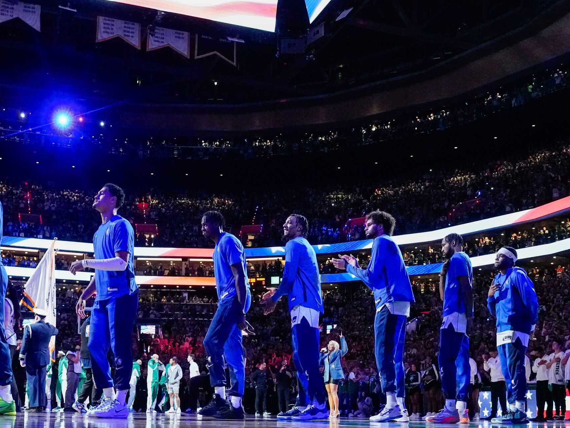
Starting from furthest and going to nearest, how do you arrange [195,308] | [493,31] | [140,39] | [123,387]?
1. [195,308]
2. [493,31]
3. [140,39]
4. [123,387]

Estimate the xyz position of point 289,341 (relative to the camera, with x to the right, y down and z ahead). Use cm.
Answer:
(16, 482, 2871)

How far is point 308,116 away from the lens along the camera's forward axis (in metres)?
35.7

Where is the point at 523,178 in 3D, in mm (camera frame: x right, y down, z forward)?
(10078, -1508, 32206)

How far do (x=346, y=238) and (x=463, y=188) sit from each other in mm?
5778

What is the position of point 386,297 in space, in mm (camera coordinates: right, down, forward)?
(917, 749, 6895)

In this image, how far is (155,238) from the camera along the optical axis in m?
38.1

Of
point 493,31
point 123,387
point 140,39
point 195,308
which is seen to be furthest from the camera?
point 195,308

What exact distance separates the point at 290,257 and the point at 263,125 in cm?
3015

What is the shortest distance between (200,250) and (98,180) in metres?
7.33

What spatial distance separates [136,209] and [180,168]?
3.21 m

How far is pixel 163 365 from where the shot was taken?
67.3 feet

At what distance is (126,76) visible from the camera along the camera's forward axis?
3089 centimetres

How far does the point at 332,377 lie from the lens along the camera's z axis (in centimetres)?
1521

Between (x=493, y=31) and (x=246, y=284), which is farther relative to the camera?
(x=493, y=31)

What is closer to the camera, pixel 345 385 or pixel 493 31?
pixel 345 385

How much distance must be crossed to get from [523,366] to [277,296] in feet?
8.96

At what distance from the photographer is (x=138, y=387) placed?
19983 millimetres

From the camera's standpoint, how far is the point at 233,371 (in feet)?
22.1

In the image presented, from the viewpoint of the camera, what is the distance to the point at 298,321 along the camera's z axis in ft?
22.7

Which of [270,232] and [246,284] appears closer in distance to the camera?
[246,284]

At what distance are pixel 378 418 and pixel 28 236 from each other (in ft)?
102

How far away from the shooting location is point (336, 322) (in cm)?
3288
